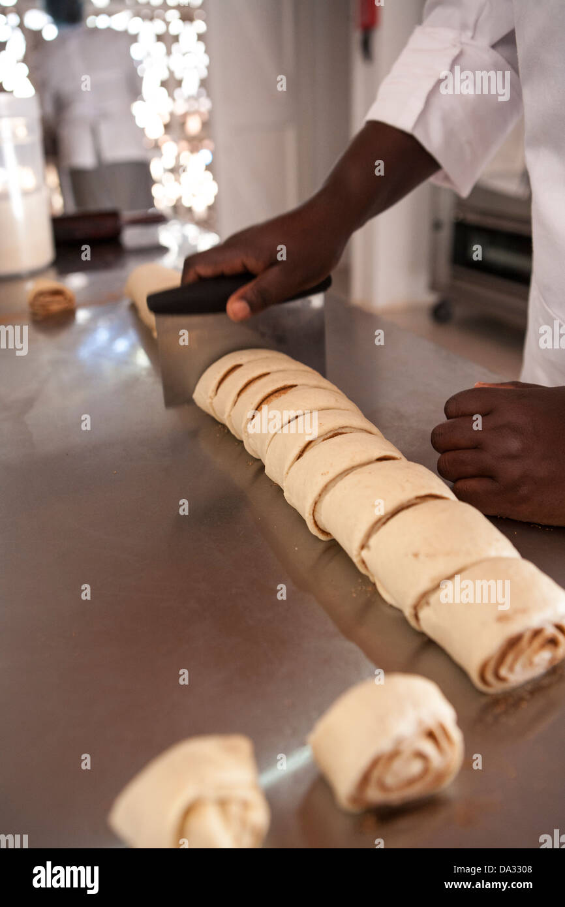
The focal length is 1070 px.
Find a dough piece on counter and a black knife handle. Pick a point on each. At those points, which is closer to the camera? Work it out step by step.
Dough piece on counter: pixel (195, 798), depth ≈ 50.7 cm
Black knife handle: pixel (211, 295), depth ≈ 82.0 cm
Depths: 50.7 < 82.0
Closer to the camera: dough piece on counter
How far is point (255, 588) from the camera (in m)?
0.652
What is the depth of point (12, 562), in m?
0.685
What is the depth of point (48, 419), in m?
0.858
